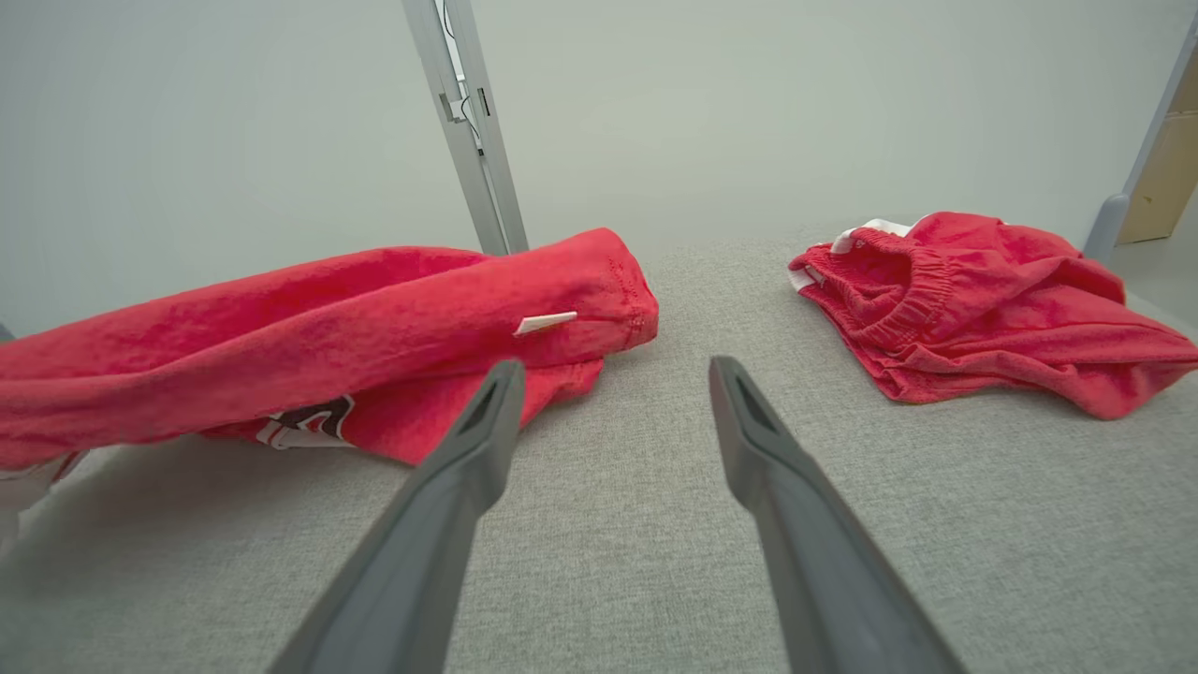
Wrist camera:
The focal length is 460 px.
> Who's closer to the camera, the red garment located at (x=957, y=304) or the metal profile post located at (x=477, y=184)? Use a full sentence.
Measured from the camera, the closer of the red garment located at (x=957, y=304) and the metal profile post located at (x=477, y=184) is the red garment.
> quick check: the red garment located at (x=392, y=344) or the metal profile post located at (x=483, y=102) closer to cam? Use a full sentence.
In this photo, of the red garment located at (x=392, y=344) and the metal profile post located at (x=483, y=102), the one closer to the camera is the red garment.
